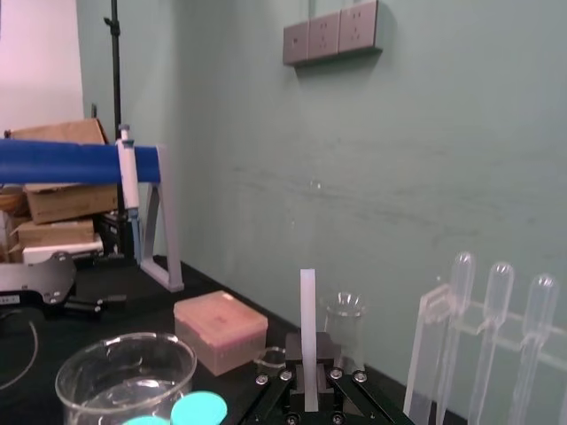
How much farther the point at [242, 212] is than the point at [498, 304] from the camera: 90.1 centimetres.
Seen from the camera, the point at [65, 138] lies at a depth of 160.3 centimetres.
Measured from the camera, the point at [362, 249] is 79.1 centimetres away.
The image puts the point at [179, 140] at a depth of 138.0 centimetres.
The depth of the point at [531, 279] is 55.5 centimetres.
